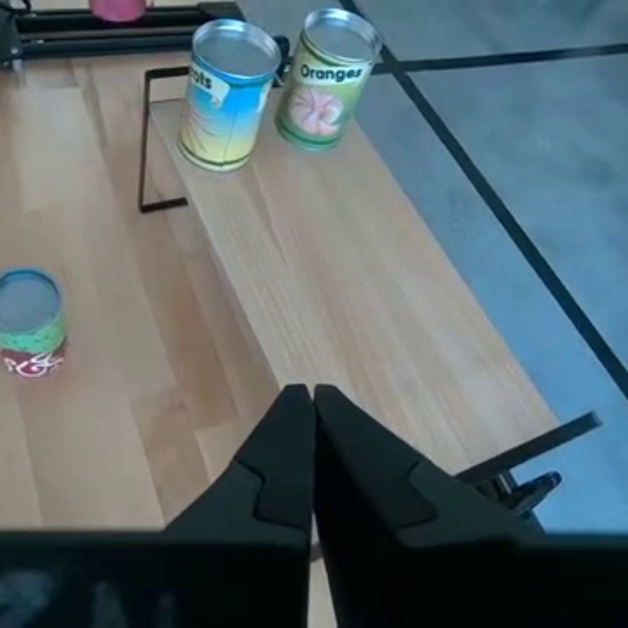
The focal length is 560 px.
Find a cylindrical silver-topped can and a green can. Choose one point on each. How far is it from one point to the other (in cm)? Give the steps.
Cylindrical silver-topped can: at (236, 51), depth ≈ 42.7 cm
Green can: at (341, 40), depth ≈ 47.2 cm
Gap across the image ≈ 9.2 cm
Depth gap = 47.2 − 42.7 = 4.5 cm
Straight-line distance = √(gap across the image² + depth gap²) = √(9.2² + 4.5²) = 10.2 cm
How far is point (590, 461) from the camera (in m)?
1.596
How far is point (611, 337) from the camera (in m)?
1.858
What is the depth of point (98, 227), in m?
0.612
